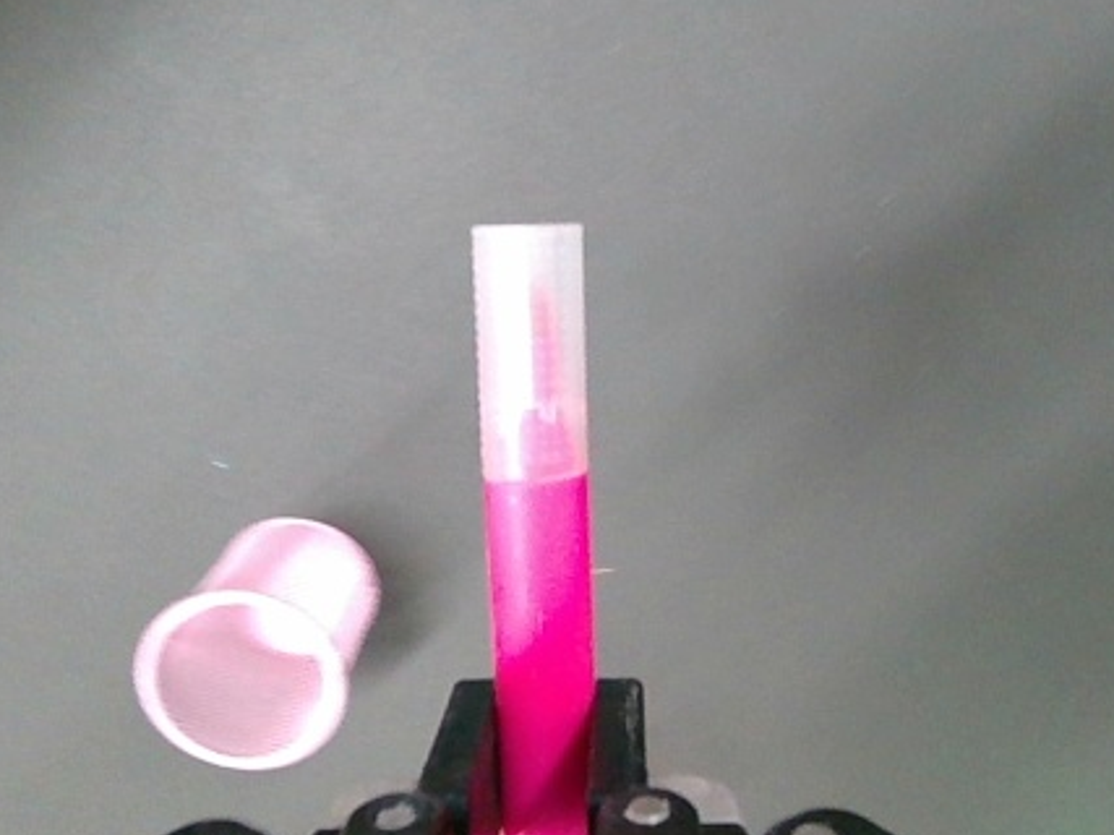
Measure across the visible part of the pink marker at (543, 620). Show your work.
Real span: about 1.5 cm
Opposite edges: (491, 622), (593, 619)
Span in the image = sqrt((593 - 491)^2 + (622 - 619)^2) = 102 px
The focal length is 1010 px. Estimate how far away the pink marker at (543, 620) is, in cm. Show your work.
Distance = focal length * real span / span in the image = 1010 * 1.5 / 102 = 14.9 cm
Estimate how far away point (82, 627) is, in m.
0.55
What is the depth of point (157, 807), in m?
0.58
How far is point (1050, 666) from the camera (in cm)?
57.4
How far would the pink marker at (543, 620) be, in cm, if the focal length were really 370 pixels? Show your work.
Distance = focal length * real span / span in the image = 370 * 1.5 / 102 = 5.4 cm
